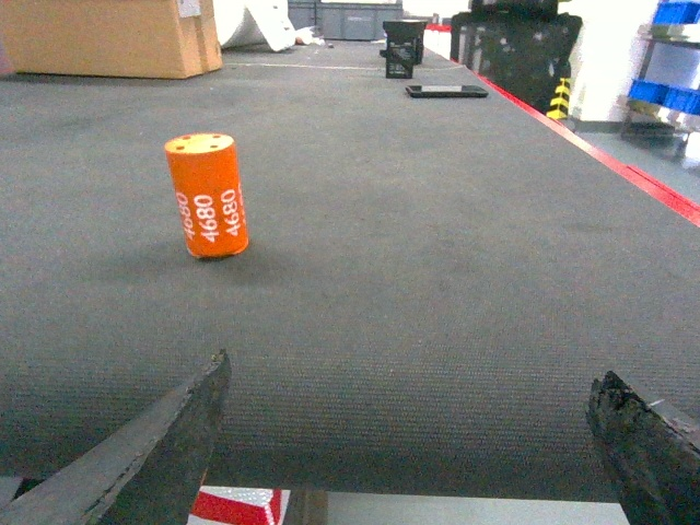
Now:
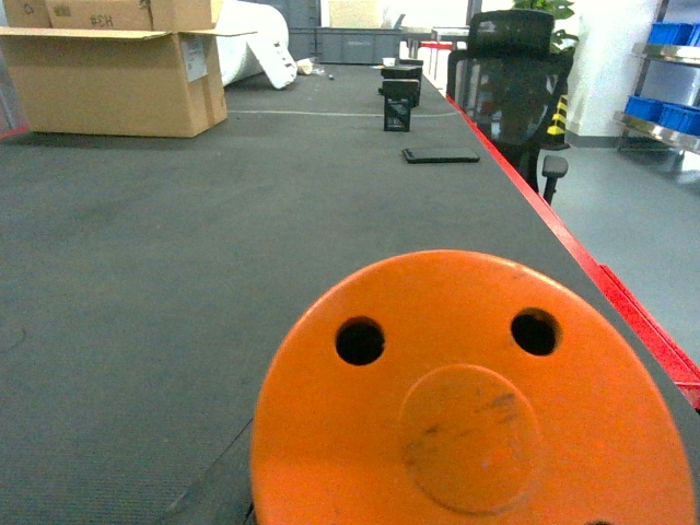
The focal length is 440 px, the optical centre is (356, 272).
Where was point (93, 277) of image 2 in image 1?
[62, 165]
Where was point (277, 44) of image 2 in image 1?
[275, 6]
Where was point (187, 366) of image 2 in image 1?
[160, 228]
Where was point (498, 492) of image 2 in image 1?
out of view
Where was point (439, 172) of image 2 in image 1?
[445, 103]
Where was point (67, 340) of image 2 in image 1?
[23, 209]
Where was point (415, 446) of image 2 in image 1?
out of view
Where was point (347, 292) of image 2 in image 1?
moved
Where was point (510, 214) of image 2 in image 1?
[523, 132]
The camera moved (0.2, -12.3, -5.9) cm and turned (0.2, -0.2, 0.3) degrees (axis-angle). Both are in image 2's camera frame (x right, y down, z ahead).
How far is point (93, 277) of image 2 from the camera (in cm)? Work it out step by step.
Match in image 1: (62, 165)
Lens distortion: small
Corrected for the turn = (62, 165) rotated by (-0.2, 0.2, -0.3) degrees = (64, 168)
Parallax in y = 168 - 277 = -109 px
Pixels from centre = 168 - 272 = -104 px
Depth = (focal length * move down - pixels from centre * move ahead) / parallax = (440 * (-12.3) - (-104) * (-5.9)) / (-109) = (-5412 - 613.6) / (-109) = -6025.6 / (-109) = 55.3 cm
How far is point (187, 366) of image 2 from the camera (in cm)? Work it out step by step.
Match in image 1: (160, 228)
Lens distortion: small
Corrected for the turn = (160, 228) rotated by (-0.2, 0.2, -0.3) degrees = (162, 231)
Parallax in y = 231 - 366 = -135 px
Pixels from centre = 231 - 272 = -41 px
Depth = (focal length * move down - pixels from centre * move ahead) / parallax = (440 * (-12.3) - (-41) * (-5.9)) / (-135) = (-5412 - 241.9) / (-135) = -5653.9 / (-135) = 41.9 cm
